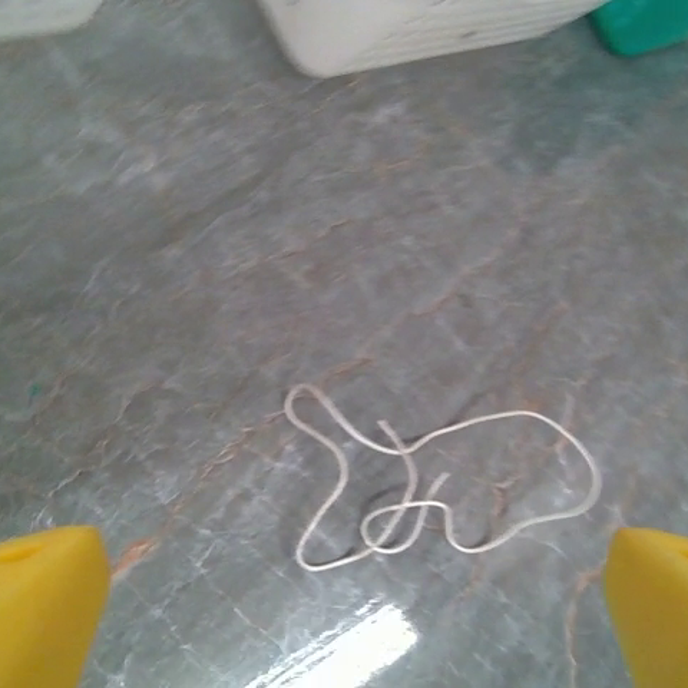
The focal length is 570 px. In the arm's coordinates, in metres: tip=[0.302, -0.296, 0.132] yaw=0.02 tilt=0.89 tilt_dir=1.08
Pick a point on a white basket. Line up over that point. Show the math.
White basket: at (330, 36)
Spot straight below the gripper: (182, 535)
Error right in the picture ≈ 0.035 m
Error up in the picture ≈ 0.193 m
Picture right, in the arm's axes = (cos(yaw), sin(yaw)) = (cos(0.02), sin(0.02)) = (1.000, 0.020)
Picture up, in the arm's axes = (-sin(yaw), cos(yaw)) = (-0.020, 1.000)
Move = error right · picture right + error up · picture up = 0.035 · (1.000, 0.020) + 0.193 · (-0.020, 1.000) = (0.031, 0.194) m
New position = tip + move = (0.302, -0.296) + (0.031, 0.194) = (0.333, -0.102) m
Length of the move = √(0.031² + 0.194²) = 0.196 m
Lined up before moving (within 0.02 m)? 0.196 ≥ 0.02, so no
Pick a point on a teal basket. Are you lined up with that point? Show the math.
Teal basket: at (635, 27)
Spot straight below the gripper: (182, 535)
Error right in the picture ≈ 0.267 m
Error up in the picture ≈ 0.317 m
Picture right, in the arm's axes = (cos(yaw), sin(yaw)) = (cos(0.02), sin(0.02)) = (1.000, 0.020)
Picture up, in the arm's axes = (-sin(yaw), cos(yaw)) = (-0.020, 1.000)
Move = error right · picture right + error up · picture up = 0.267 · (1.000, 0.020) + 0.317 · (-0.020, 1.000) = (0.261, 0.322) m
New position = tip + move = (0.302, -0.296) + (0.261, 0.322) = (0.563, 0.026) m
Length of the move = √(0.261² + 0.322²) = 0.414 m
Lined up (within 0.02 m)? 0.414 ≥ 0.02, so no
